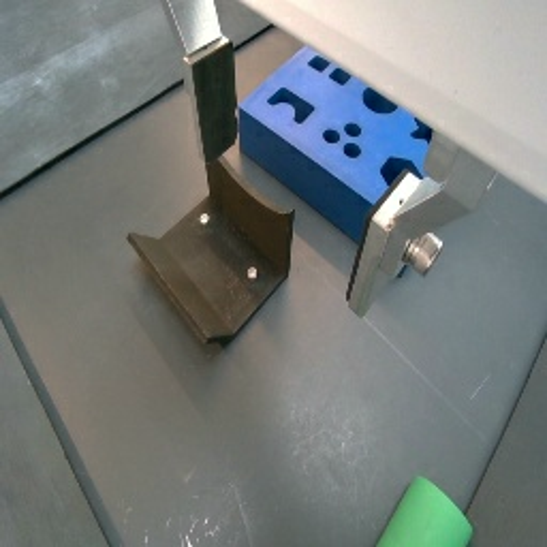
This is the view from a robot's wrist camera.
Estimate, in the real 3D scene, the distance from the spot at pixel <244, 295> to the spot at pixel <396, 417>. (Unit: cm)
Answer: About 15.9 centimetres apart.
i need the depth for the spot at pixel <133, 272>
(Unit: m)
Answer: Roughly 0.347 metres.
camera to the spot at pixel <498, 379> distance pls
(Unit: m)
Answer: I'd say 0.299 metres.
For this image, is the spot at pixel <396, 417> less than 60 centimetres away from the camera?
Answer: yes
